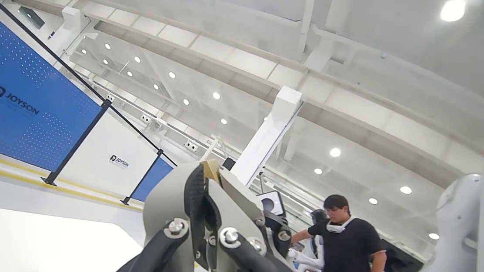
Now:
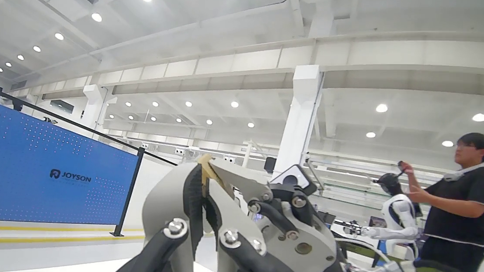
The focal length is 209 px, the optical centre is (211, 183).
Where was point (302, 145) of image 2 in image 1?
[262, 159]
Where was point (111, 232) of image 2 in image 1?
[43, 178]
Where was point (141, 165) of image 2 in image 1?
[102, 119]
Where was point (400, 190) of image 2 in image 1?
[323, 226]
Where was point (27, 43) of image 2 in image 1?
out of view
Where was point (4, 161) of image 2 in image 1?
out of view
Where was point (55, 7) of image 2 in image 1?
out of view
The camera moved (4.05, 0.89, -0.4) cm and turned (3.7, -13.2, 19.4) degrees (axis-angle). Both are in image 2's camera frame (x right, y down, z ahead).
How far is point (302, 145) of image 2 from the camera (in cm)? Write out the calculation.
In image 1: (262, 159)
Lens distortion: small
Without the rotation = (262, 159) rotated by (-3.7, 13.2, -19.4) degrees = (306, 146)
Parallax in x = 306 - 302 = 4 px, too small to triangulate
Depth by eye ≈ 389.6 cm
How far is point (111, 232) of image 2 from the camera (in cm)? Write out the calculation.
In image 1: (43, 178)
Lens distortion: too large to triangulate
Depth by eye ≈ 241.6 cm
